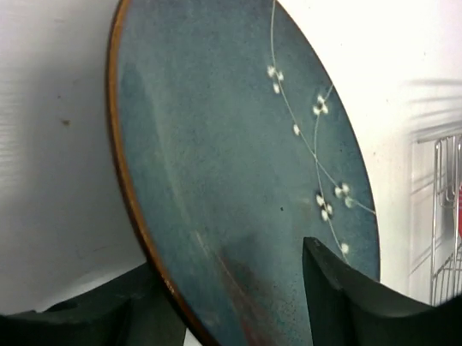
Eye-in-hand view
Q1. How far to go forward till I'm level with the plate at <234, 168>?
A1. 1.6 in

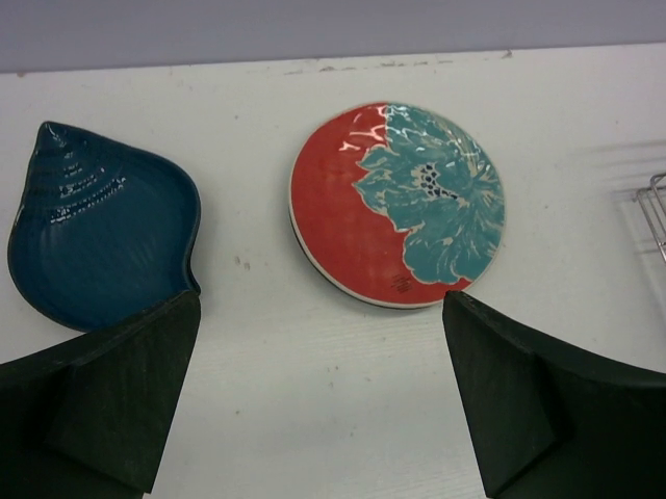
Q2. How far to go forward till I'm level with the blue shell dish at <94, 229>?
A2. 6.0 in

